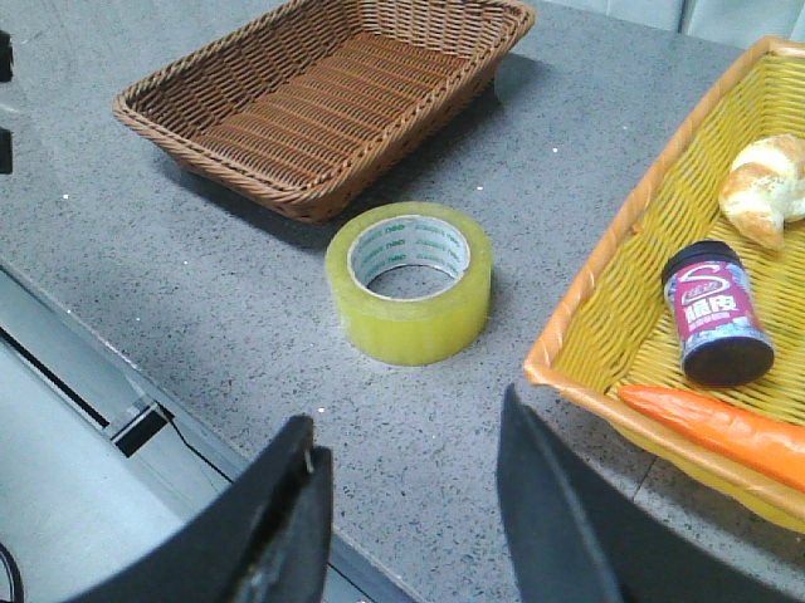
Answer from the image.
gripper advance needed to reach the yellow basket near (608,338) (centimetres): 23.8
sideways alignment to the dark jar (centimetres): 17.6 to the right
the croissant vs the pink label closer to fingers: pink label
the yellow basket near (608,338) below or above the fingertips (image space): above
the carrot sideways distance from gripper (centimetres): 17.6 to the right
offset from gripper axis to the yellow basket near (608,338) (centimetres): 11.9 to the right, then 8.7 down
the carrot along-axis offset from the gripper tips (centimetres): 17.1
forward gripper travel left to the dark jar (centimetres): 21.2
